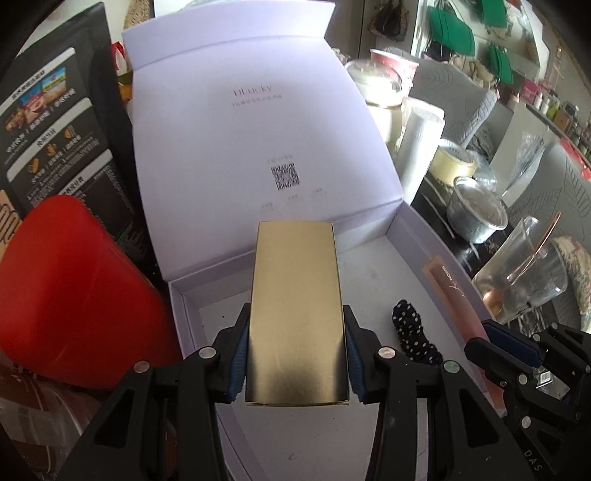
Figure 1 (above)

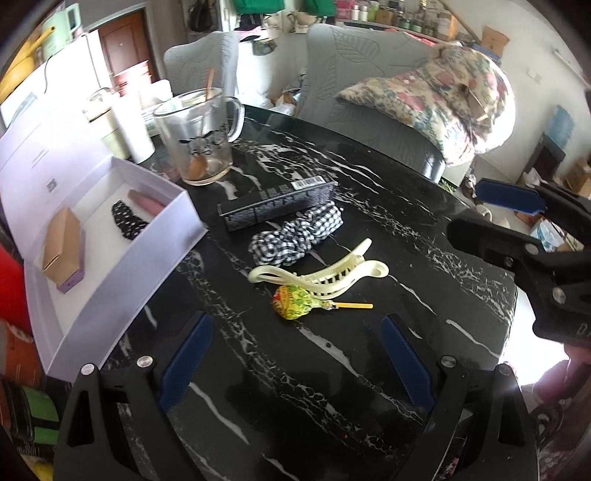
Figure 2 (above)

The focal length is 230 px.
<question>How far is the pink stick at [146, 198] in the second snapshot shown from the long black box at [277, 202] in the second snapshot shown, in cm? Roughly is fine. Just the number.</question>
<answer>17</answer>
